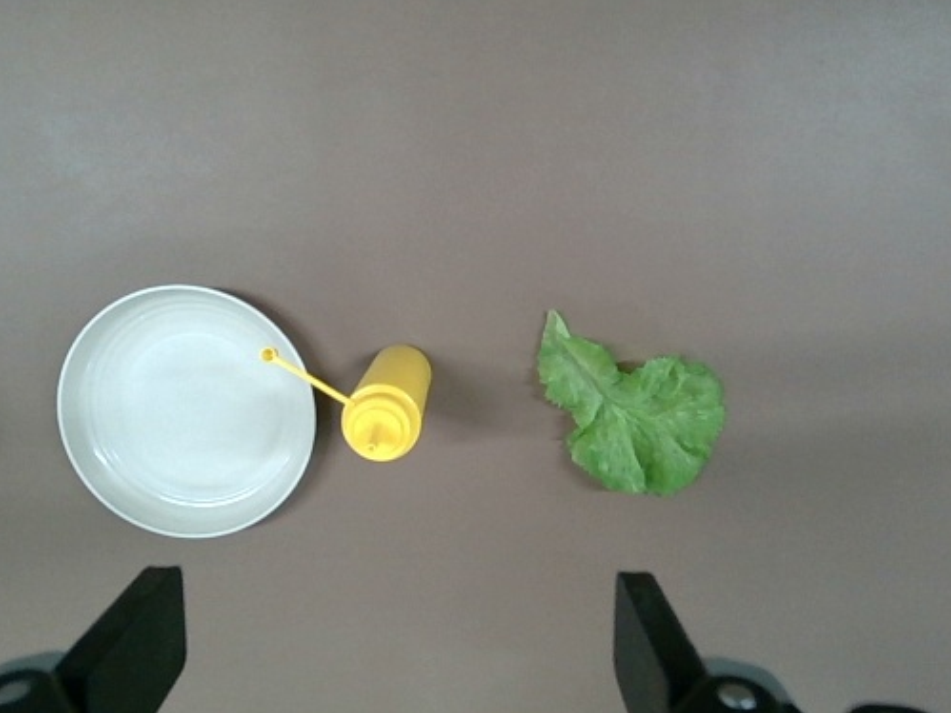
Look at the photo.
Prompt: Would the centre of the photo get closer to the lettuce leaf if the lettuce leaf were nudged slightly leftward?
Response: yes

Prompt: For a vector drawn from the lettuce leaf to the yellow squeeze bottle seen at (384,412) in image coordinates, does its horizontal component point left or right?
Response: left

